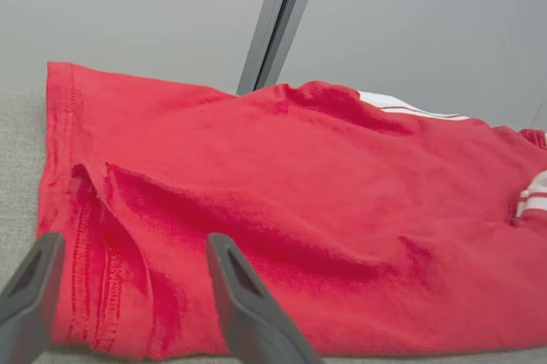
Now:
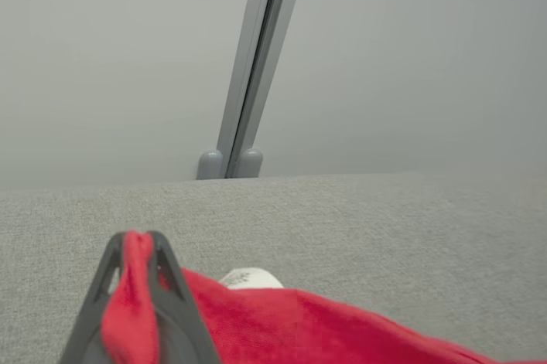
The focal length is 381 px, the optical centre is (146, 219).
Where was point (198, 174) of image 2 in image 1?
hidden
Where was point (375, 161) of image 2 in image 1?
hidden
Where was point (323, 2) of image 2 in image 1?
out of view
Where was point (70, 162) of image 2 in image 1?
hidden
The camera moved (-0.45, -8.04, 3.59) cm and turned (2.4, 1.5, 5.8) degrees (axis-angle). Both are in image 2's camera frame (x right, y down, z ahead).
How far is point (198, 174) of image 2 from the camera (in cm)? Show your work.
In image 1: hidden, so can't triangulate
Estimated depth ≈ 64.5 cm
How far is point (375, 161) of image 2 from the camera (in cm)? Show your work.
In image 1: hidden, so can't triangulate
Estimated depth ≈ 70.0 cm
